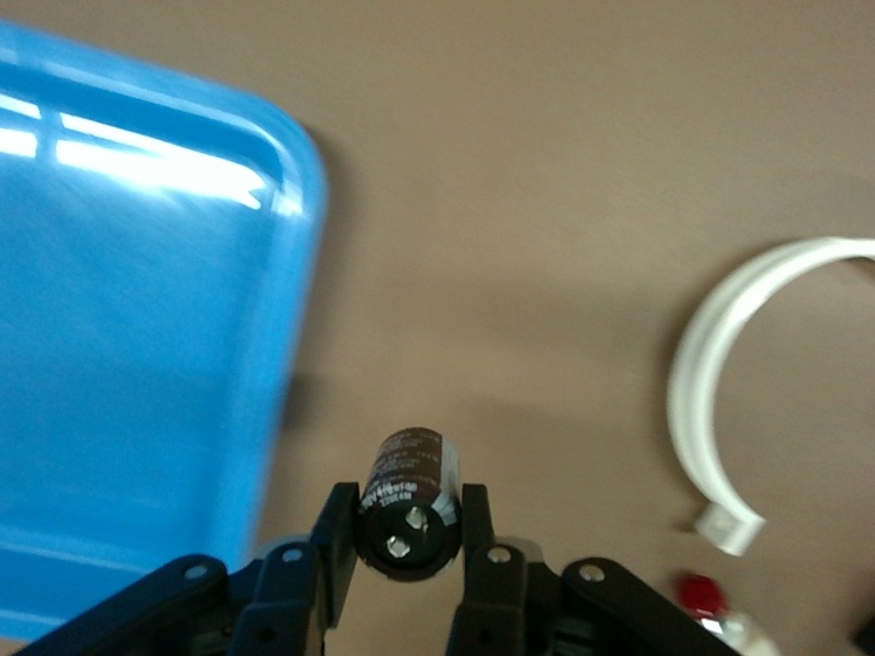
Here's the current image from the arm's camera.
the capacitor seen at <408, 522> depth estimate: 13.9 cm.
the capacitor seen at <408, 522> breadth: 2.7 cm.
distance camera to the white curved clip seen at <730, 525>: 28.0 cm.
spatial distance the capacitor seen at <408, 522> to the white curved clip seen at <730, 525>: 22.2 cm.
